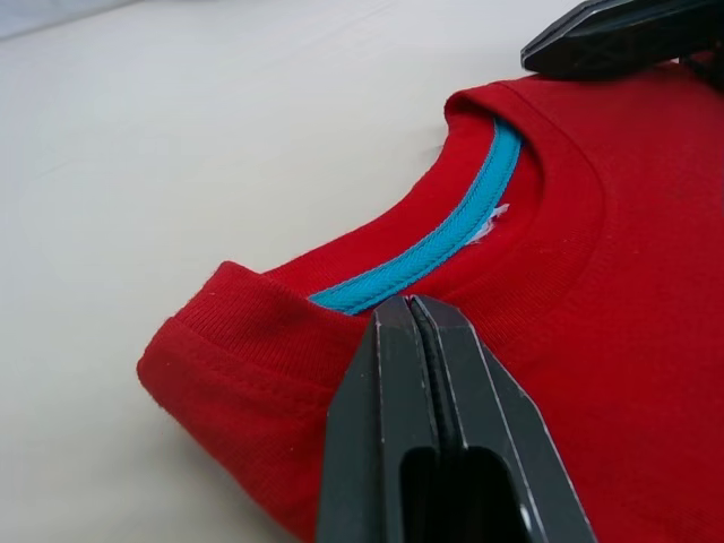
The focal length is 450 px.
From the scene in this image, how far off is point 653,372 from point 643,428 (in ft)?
0.05

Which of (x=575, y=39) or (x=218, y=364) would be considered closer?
(x=218, y=364)

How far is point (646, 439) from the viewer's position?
8.3cm

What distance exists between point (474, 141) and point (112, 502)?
5.55 inches

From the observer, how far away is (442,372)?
6.7cm

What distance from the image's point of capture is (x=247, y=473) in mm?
81

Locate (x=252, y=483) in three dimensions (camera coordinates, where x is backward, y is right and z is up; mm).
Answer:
(-80, -20, -39)

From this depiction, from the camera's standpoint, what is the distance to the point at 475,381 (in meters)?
0.07

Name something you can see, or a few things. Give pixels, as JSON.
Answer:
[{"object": "blue collar band", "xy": [430, 258]}]

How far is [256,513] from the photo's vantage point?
0.257 feet

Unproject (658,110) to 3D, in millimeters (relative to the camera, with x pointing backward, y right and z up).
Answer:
(-156, 106, 57)

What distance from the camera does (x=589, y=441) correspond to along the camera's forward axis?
0.269 feet

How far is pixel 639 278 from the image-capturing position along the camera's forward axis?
10.7 centimetres

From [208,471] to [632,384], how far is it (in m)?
0.09

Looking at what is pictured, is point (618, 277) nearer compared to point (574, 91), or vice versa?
point (618, 277)

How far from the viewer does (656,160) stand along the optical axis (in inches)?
5.43
